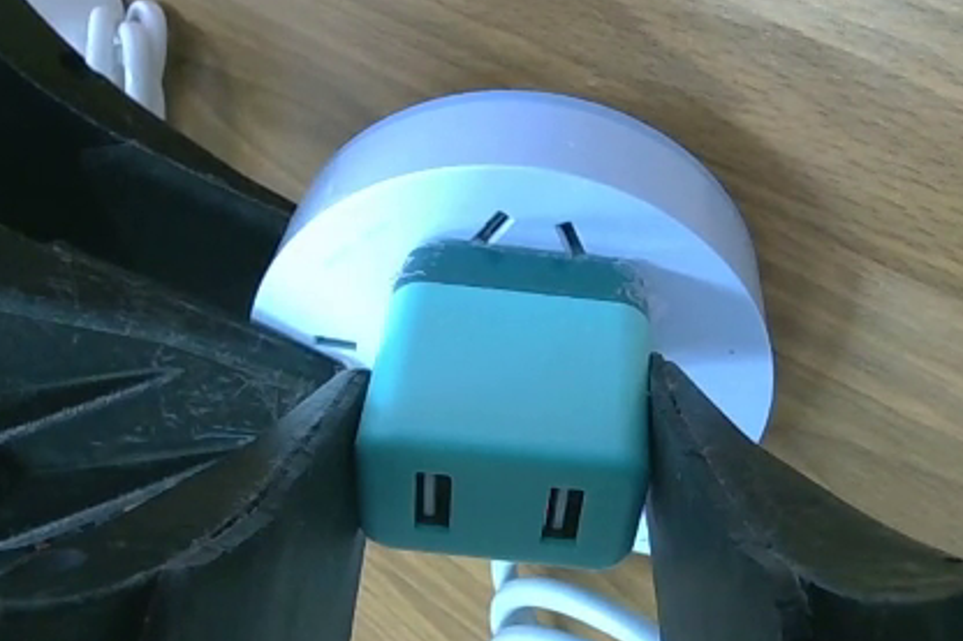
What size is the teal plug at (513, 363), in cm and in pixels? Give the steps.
Physical size ~ 4.8 cm
Edges: (491, 558), (526, 250)
Size in pixels = sqrt((526 - 491)**2 + (558 - 250)**2) = 310 px
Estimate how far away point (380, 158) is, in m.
0.154
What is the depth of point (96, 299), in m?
0.150
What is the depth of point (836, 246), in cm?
17.8
